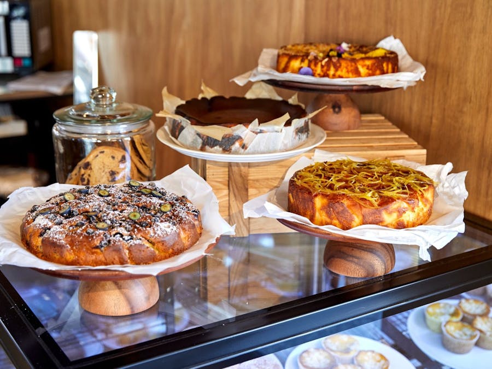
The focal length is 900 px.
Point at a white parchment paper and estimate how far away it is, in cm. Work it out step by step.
Pixel: (413, 235)
Endpoints: (246, 203), (462, 212)
Span in the image = √((462 − 246)² + (212 − 203)²) = 216 px
Real span ≈ 33.8 cm
Distance from the camera = focal length × real span ÷ span in the image = 900 × 33.8 ÷ 216 = 140.8 cm
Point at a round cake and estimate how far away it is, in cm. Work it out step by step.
Pixel: (111, 226)
Endpoints: (21, 230), (199, 221)
Span in the image = √((199 − 21)² + (230 − 221)²) = 178 px
Real span ≈ 25.4 cm
Distance from the camera = focal length × real span ÷ span in the image = 900 × 25.4 ÷ 178 = 128.4 cm
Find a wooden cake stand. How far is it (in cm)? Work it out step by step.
Pixel: (116, 288)
Endpoints: (34, 269), (218, 241)
Span in the image = √((218 − 34)² + (269 − 241)²) = 186 px
Real span ≈ 26.9 cm
Distance from the camera = focal length × real span ÷ span in the image = 900 × 26.9 ÷ 186 = 130.2 cm
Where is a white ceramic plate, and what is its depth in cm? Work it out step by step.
Pixel: (245, 158)
Endpoints: (162, 142), (326, 137)
Span in the image = √((326 − 162)² + (142 − 137)²) = 164 px
Real span ≈ 28.1 cm
Distance from the camera = focal length × real span ÷ span in the image = 900 × 28.1 ÷ 164 = 154.2 cm
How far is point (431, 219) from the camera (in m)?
1.41
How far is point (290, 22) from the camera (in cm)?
219.1
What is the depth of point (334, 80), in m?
1.74
